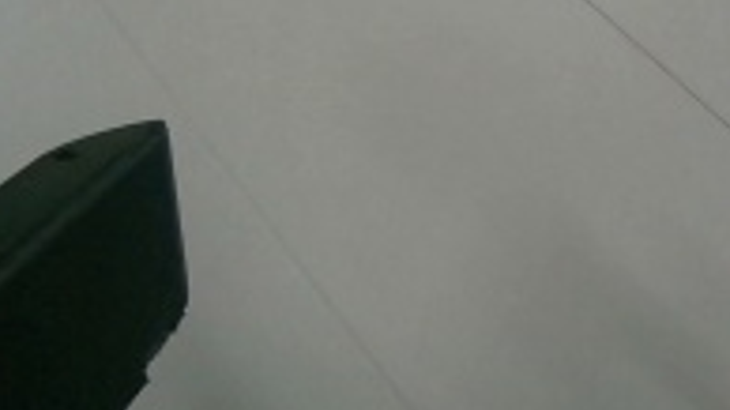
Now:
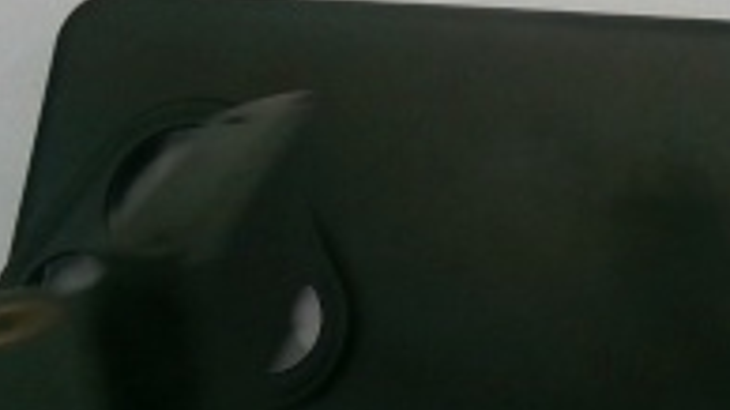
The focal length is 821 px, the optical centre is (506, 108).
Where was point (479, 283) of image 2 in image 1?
out of view
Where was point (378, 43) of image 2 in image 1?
out of view
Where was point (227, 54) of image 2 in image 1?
out of view
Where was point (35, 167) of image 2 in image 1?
out of view
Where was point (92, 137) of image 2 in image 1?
out of view
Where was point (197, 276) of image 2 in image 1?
on the gripper
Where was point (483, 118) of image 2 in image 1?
out of view
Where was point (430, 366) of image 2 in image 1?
out of view
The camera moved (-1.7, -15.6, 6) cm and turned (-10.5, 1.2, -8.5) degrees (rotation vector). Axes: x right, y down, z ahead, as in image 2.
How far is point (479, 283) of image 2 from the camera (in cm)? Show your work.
In image 1: out of view, so can't triangulate
Estimated depth ≈ 14.0 cm
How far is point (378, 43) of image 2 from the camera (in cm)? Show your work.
In image 1: out of view, so can't triangulate
Estimated depth ≈ 15.2 cm
